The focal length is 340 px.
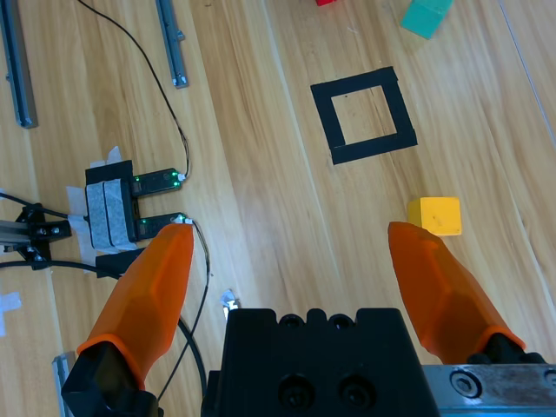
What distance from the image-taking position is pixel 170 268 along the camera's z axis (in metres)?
0.114

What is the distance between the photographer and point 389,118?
0.401m

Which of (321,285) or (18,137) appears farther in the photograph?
(18,137)

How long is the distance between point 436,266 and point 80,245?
392mm

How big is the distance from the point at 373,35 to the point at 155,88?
276 millimetres

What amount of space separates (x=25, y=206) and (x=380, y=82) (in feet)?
1.453

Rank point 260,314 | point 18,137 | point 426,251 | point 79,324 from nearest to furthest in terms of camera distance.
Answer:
point 260,314, point 426,251, point 79,324, point 18,137

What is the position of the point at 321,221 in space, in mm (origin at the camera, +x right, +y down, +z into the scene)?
(49, 6, 386)

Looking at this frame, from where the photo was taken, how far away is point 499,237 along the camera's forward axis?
14.96 inches

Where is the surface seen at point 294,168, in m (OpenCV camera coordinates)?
(0.020, -0.055, 0.395)

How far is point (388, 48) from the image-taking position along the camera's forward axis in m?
0.413

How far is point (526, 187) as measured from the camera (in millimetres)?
387

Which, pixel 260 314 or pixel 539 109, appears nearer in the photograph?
pixel 260 314

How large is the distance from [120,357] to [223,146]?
13.29 inches

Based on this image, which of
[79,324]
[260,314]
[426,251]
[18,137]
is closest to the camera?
[260,314]

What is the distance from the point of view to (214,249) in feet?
1.261

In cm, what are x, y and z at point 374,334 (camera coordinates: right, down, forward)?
(2.2, 2.7, 7.7)

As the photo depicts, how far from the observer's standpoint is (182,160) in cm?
39.9

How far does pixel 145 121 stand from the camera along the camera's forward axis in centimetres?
40.6

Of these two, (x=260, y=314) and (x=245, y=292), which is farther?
(x=245, y=292)

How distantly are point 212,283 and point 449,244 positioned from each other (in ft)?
0.883

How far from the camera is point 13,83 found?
1.323 feet

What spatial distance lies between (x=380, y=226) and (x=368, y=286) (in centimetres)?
6.8
